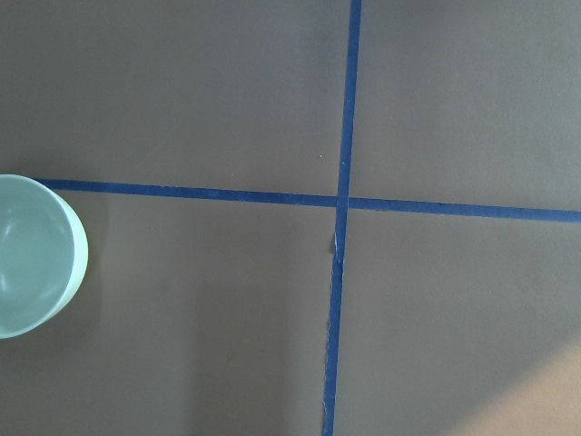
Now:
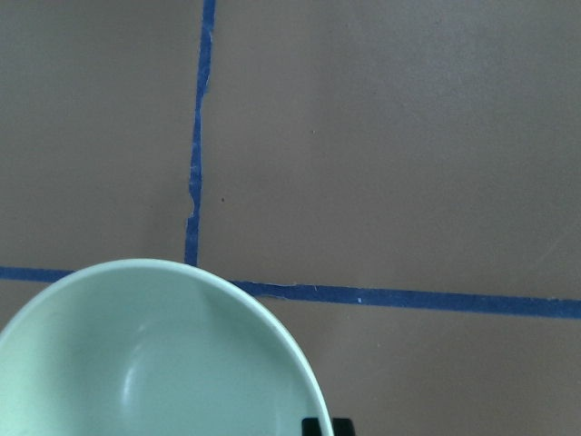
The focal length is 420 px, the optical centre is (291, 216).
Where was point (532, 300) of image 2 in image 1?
[136, 186]
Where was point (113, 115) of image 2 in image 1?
out of view
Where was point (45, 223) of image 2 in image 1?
out of view
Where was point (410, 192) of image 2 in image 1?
[80, 123]
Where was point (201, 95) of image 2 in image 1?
out of view
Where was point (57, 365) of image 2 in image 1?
out of view
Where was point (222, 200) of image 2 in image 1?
out of view
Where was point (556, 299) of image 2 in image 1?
[148, 186]
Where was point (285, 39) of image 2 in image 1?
[16, 21]
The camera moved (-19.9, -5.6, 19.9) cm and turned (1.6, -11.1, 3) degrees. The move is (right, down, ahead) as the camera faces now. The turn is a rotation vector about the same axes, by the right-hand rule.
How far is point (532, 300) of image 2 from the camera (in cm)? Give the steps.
Same point in image 1: (136, 186)
Lens distortion: small
Corrected for the turn = (136, 186) rotated by (-1.6, 11.1, -3) degrees = (222, 205)
Parallax in x = 222 - 532 = -310 px
Pixels from centre = 222 - 291 = -69 px
Depth = (focal length * move right - pixels from centre * move ahead) / parallax = (420 * (-19.9) - (-69) * 19.9) / (-310) = (-8358 - (-1373.1)) / (-310) = -6984.9 / (-310) = 22.5 cm
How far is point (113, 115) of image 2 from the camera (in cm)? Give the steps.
Same point in image 1: out of view, so can't triangulate
Estimated depth ≈ 31.4 cm
